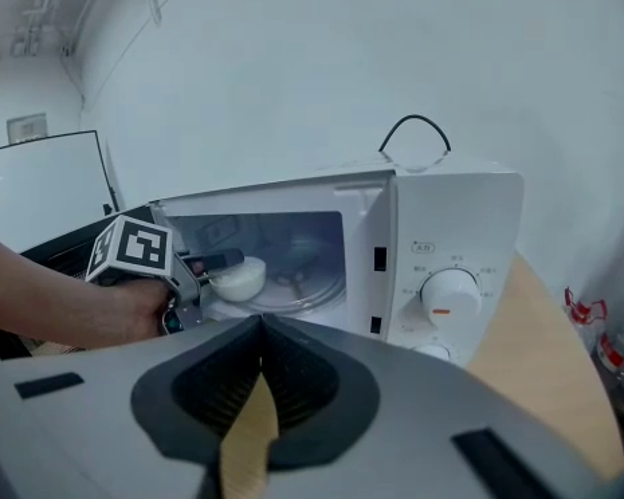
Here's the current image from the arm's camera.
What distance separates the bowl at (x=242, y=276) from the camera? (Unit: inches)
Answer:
The bowl at (x=242, y=276) sits about 11.4 in away.
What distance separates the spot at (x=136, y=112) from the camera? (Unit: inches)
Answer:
The spot at (x=136, y=112) sits about 30.8 in away.
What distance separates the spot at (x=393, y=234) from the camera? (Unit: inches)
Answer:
The spot at (x=393, y=234) sits about 5.4 in away.
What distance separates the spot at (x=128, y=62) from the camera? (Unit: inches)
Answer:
The spot at (x=128, y=62) sits about 23.9 in away.
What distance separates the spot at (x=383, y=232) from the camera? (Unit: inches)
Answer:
The spot at (x=383, y=232) sits about 6.3 in away.
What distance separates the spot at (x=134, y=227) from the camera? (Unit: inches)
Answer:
The spot at (x=134, y=227) sits about 6.4 in away.
